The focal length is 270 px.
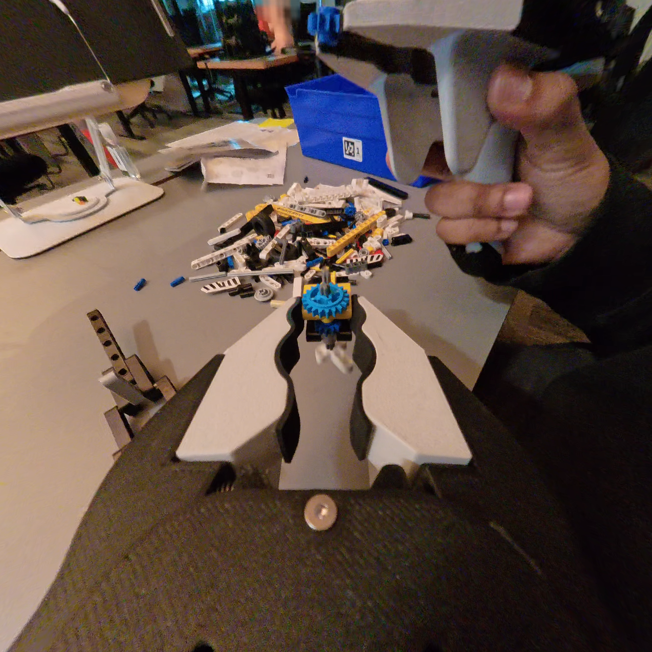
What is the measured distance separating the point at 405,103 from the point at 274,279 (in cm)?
18.3

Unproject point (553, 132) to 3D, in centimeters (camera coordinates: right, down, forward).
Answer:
(10.9, -9.3, 13.1)

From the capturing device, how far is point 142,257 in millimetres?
336

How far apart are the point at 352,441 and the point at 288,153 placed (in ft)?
1.879

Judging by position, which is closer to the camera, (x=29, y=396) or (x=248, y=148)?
(x=29, y=396)

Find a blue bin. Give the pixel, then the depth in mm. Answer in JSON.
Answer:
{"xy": [335, 123], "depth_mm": 432}

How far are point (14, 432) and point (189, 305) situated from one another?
151mm

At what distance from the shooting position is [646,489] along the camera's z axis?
130 millimetres

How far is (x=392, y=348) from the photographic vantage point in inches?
3.82

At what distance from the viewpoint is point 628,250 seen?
0.173m

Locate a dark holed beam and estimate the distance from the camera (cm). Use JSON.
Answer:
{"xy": [106, 342], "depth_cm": 21.5}

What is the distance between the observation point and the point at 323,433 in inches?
7.04

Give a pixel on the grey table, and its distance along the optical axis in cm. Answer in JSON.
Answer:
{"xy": [106, 268], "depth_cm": 32.7}

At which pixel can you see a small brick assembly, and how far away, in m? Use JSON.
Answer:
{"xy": [326, 310], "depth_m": 0.124}

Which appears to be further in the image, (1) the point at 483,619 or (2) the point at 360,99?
(2) the point at 360,99

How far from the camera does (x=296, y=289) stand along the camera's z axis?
0.870 feet

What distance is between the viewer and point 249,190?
44.4 centimetres

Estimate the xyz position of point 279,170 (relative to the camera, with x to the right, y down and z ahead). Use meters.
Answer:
(-0.080, -0.267, 0.471)

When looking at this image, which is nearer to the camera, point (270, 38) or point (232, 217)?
point (232, 217)

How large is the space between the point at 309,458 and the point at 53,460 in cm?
17.0

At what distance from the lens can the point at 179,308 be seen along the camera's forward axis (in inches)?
10.60
